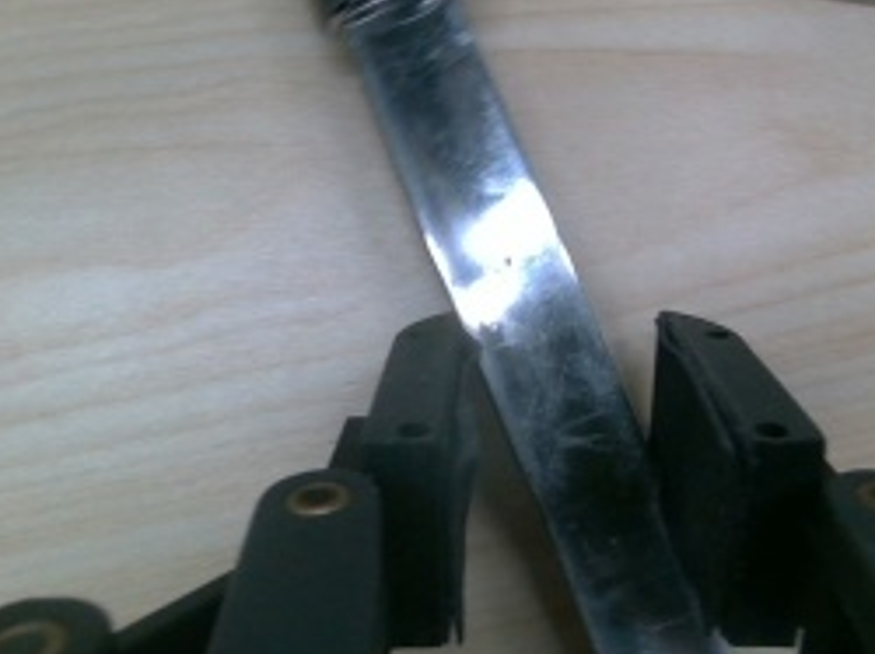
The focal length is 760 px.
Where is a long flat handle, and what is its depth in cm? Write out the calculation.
Location: (544, 368)
Edges: (477, 347), (584, 304)
Apparent size = sqrt((584 - 477)**2 + (347 - 304)**2) = 115 px
True size ~ 1.4 cm
Distance = focal length * true size / apparent size = 760 * 1.4 / 115 = 9.3 cm
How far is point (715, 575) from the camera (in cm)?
7.7
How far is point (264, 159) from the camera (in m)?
0.12
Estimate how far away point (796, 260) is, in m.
0.12
